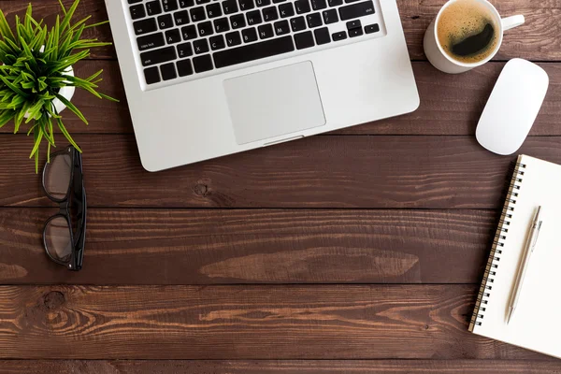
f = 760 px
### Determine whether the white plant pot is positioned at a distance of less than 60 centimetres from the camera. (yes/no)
no

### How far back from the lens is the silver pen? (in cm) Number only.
87.0

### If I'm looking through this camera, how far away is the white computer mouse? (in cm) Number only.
87.7

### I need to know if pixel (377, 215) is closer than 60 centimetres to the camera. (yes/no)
no

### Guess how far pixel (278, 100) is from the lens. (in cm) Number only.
86.2

